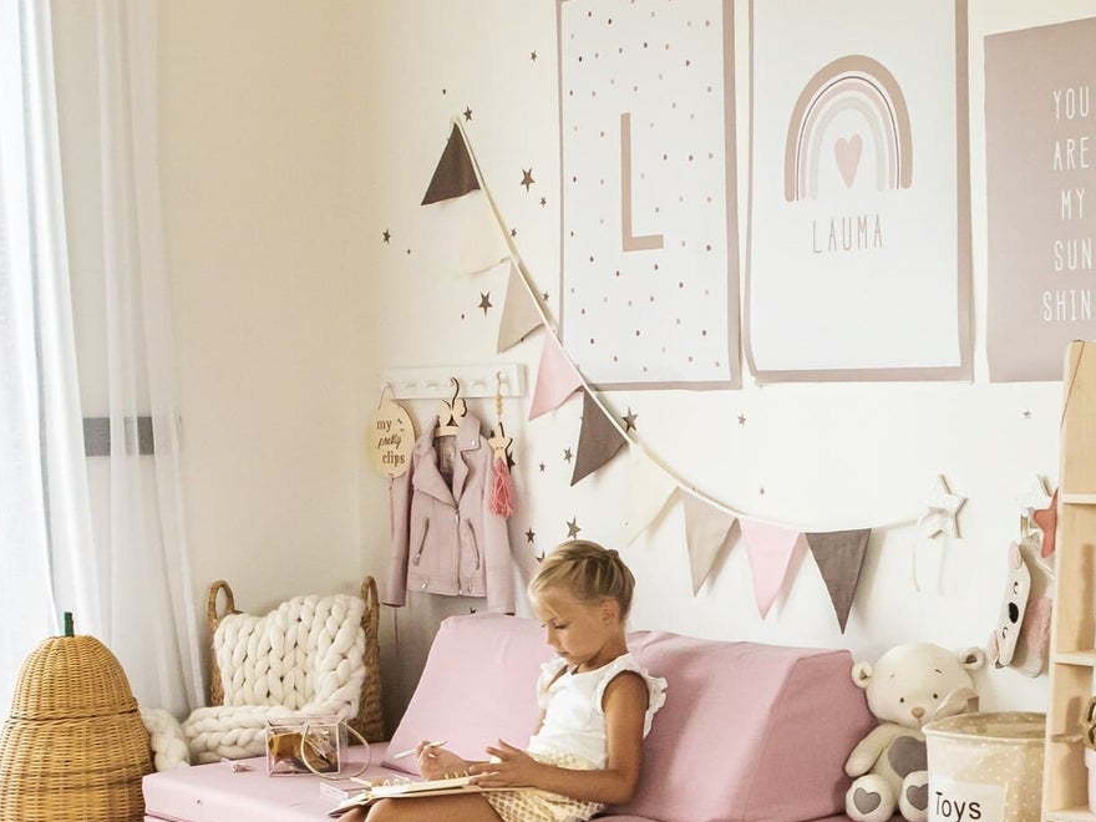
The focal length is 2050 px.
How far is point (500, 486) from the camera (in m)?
4.770
